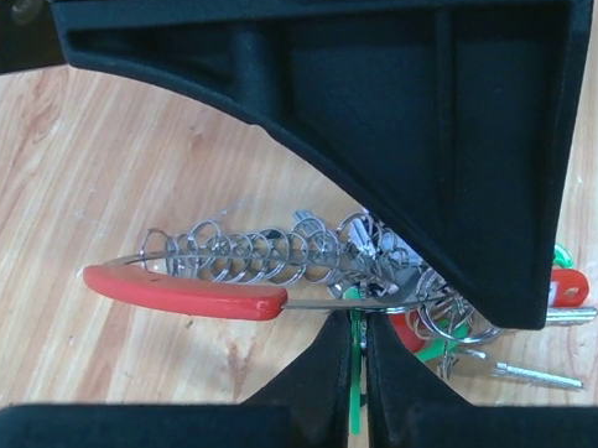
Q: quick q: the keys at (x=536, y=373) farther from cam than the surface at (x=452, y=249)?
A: Yes.
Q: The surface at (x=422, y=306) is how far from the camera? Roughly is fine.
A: 176 millimeters.
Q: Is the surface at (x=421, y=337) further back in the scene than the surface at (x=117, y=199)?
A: No.
